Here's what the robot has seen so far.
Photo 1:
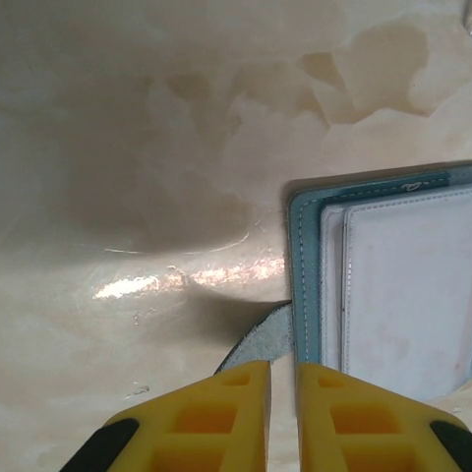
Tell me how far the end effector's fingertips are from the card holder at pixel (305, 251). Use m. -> About 0.046 m
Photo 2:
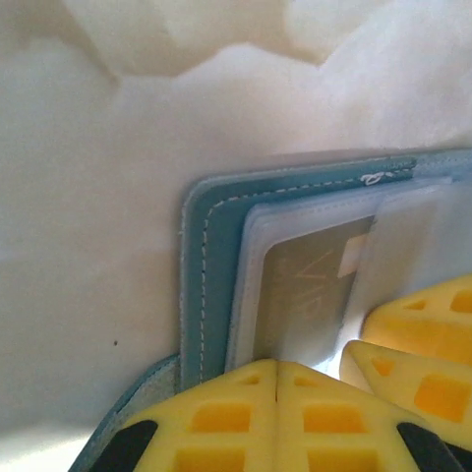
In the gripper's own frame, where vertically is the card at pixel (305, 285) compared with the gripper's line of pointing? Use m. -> 0.023 m up
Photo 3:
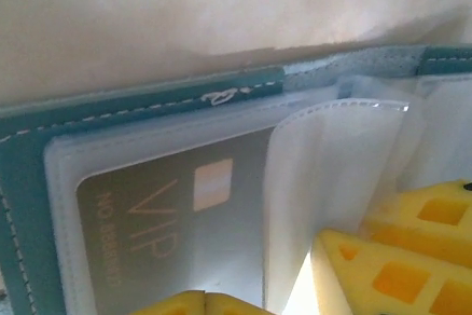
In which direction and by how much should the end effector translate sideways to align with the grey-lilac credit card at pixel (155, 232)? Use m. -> 0.010 m left
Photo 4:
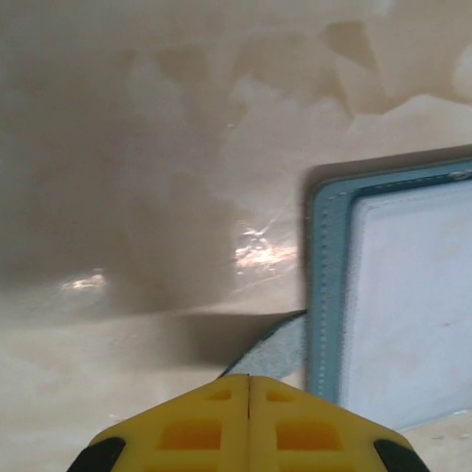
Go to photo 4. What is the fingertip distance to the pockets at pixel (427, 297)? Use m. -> About 0.061 m
